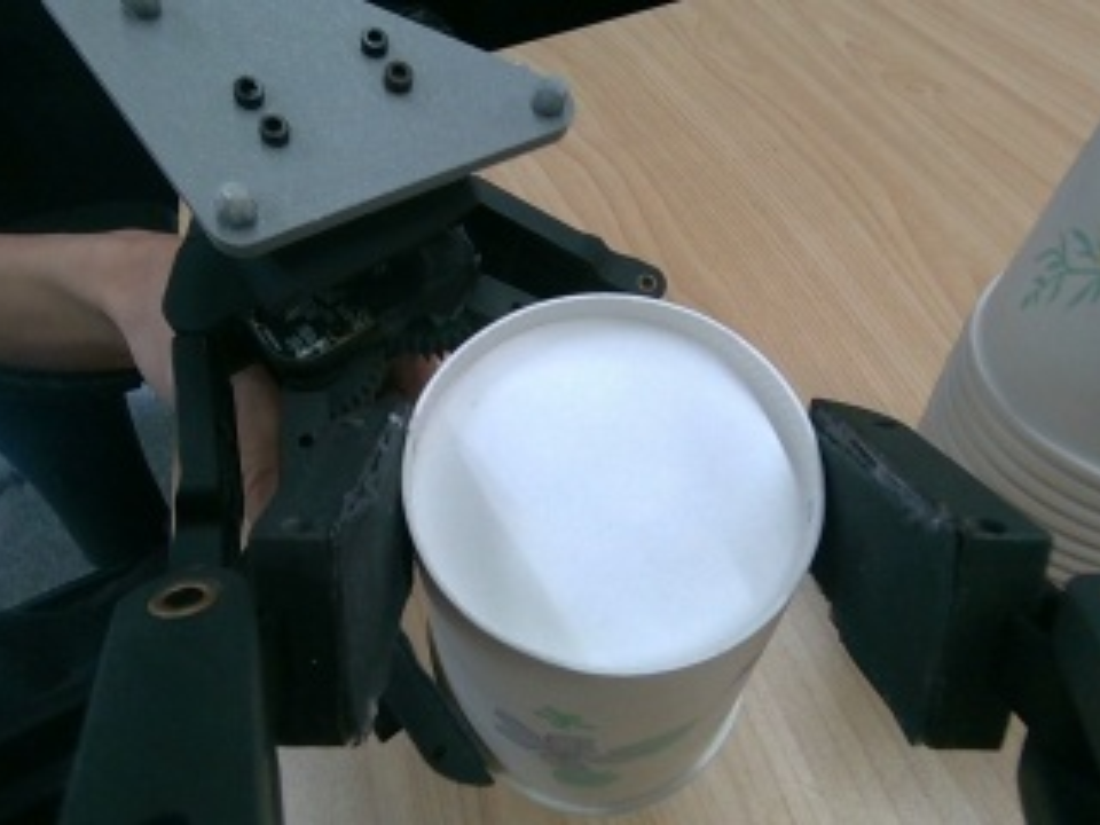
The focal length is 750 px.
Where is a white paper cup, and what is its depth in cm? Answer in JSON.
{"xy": [610, 472], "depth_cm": 9.2}
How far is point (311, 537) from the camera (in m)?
0.068
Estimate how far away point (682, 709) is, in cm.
8.8
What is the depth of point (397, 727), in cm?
14.9
